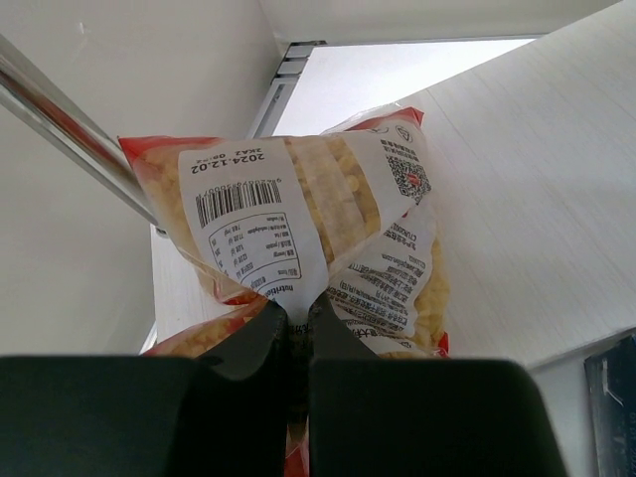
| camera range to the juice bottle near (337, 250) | not in view |
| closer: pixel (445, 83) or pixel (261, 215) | pixel (261, 215) |
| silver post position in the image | (70, 123) |
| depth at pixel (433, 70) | 38.8 cm |
